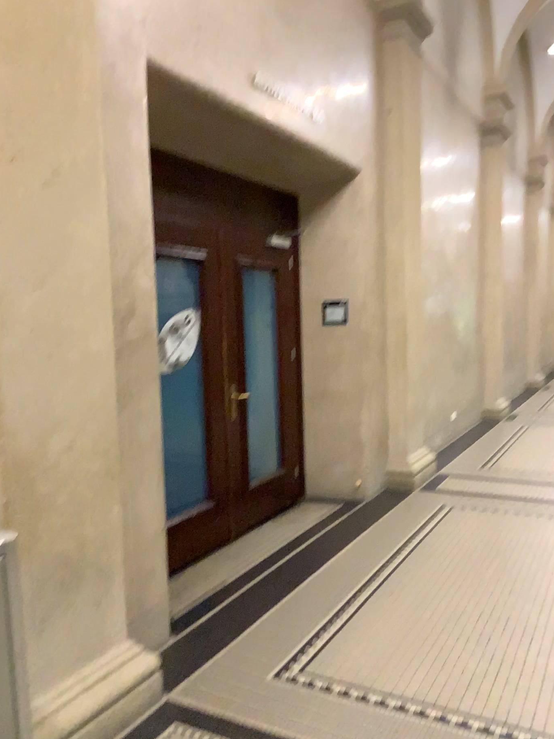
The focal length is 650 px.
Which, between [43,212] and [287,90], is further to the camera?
[287,90]

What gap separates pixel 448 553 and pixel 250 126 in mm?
2934

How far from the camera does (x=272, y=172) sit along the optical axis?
4.73 meters

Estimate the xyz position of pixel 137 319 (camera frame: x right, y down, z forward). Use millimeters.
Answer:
(-628, -228, 2945)

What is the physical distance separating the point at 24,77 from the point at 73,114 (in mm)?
222

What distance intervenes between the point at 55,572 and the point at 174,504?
1.81 m

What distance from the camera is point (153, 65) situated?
9.94 feet

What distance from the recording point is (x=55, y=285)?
226 cm

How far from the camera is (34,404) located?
7.18ft

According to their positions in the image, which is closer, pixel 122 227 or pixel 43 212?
pixel 43 212

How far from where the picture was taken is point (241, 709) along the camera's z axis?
2.55m

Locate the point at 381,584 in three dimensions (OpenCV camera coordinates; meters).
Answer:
(0.60, 1.24, 3.75)

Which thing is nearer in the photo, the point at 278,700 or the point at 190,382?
the point at 278,700

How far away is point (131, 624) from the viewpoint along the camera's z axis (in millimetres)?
2816

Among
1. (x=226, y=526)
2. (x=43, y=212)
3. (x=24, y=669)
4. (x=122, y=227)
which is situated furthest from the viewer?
(x=226, y=526)

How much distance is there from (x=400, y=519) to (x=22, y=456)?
11.1ft

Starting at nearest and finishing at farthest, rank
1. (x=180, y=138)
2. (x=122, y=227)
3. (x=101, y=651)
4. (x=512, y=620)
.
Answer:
(x=101, y=651), (x=122, y=227), (x=512, y=620), (x=180, y=138)

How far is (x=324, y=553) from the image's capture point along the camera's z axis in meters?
4.27

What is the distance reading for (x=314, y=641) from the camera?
3.08 meters

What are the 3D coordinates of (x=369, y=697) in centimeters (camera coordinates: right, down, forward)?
(37, 131, 261)

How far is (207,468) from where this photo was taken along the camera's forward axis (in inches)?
173

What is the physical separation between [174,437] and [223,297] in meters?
1.05

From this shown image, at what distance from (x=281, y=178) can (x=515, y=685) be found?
3.66m
